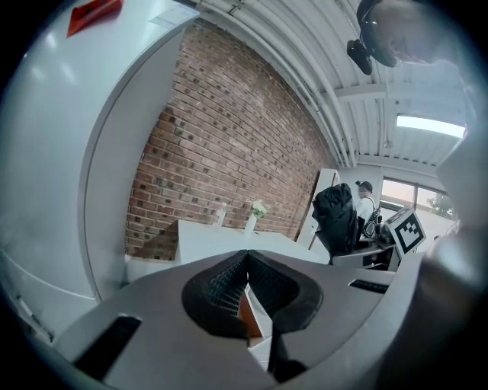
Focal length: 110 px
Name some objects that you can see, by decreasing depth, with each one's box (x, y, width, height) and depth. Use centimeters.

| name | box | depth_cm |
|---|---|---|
| white vase with flowers | [244, 200, 24, 36] | 92.4 |
| white bottle | [213, 203, 13, 23] | 80.1 |

